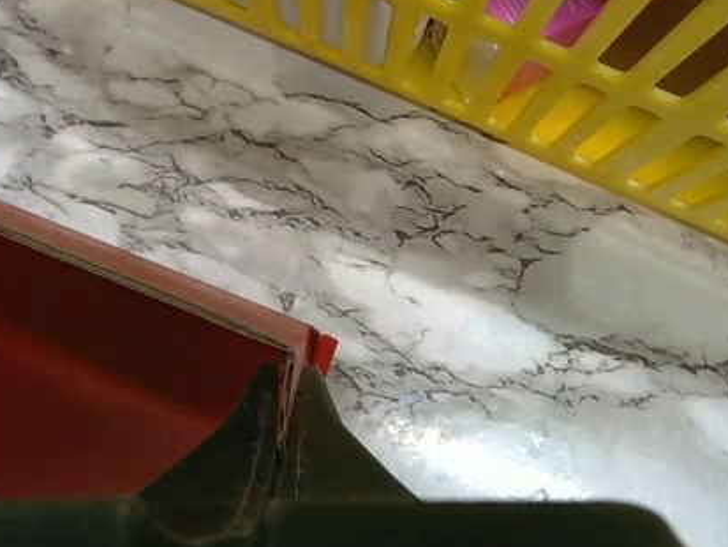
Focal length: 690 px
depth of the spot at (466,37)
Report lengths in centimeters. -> It's roughly 18.0 centimeters from the lens.
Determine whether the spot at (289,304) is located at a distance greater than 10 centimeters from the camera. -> yes
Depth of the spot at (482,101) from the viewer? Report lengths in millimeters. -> That's 209 millimeters.
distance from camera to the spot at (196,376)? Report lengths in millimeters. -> That's 204 millimeters.
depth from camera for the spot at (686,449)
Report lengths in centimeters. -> Roughly 22.1 centimeters.
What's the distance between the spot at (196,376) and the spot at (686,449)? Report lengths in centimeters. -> Roughly 15.4 centimeters in a straight line.
